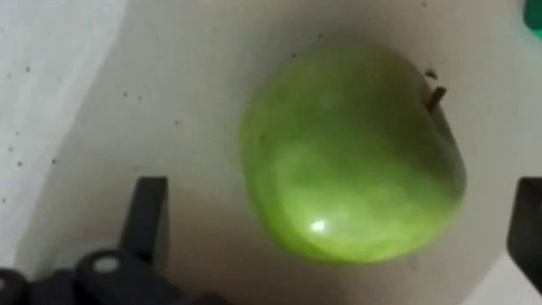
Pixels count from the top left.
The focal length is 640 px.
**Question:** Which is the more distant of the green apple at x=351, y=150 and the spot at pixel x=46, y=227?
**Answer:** The spot at pixel x=46, y=227

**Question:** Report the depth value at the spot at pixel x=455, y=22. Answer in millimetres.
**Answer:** Around 241 millimetres

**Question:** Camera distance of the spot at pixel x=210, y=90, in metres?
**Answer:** Around 0.225 metres

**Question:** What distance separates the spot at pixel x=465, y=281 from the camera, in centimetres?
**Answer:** Around 28.7 centimetres

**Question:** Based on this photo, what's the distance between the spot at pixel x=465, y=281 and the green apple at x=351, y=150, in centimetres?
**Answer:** Around 12.5 centimetres

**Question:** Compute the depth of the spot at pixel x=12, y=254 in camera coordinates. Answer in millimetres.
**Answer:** Around 227 millimetres

